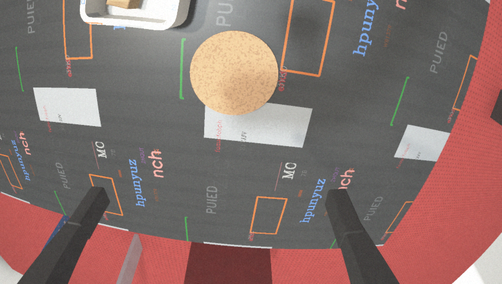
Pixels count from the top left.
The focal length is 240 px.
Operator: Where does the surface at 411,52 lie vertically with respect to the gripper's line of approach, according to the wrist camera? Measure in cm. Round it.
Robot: Looks like 4 centimeters up.
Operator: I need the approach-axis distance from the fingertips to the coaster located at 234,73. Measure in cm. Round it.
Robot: That'd be 21 centimeters.
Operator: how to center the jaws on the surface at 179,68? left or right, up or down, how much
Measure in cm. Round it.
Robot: The move is 7 centimeters left and 1 centimeter up.
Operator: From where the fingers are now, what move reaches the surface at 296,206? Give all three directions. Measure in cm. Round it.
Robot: The surface at 296,206 is 9 centimeters right, 22 centimeters down and 22 centimeters forward.
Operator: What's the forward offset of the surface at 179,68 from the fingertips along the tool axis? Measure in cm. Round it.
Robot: It's 21 centimeters.
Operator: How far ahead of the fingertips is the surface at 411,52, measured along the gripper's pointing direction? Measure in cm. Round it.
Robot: 21 centimeters.
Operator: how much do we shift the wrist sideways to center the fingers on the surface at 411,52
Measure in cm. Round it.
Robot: 23 centimeters right.
